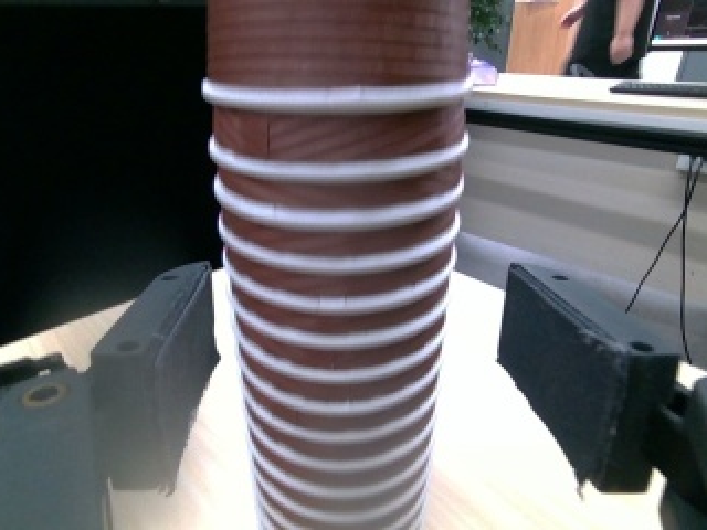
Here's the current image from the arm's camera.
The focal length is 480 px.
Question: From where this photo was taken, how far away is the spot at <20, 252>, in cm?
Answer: 114.9 centimeters

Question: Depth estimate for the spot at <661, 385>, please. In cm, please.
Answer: 7.5 centimeters

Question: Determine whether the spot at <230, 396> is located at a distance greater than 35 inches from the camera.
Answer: no

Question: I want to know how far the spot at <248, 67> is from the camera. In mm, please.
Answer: 127 millimeters

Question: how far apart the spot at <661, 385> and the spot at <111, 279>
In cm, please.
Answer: 146.6 centimeters

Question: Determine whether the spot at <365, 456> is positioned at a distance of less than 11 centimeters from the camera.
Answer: no

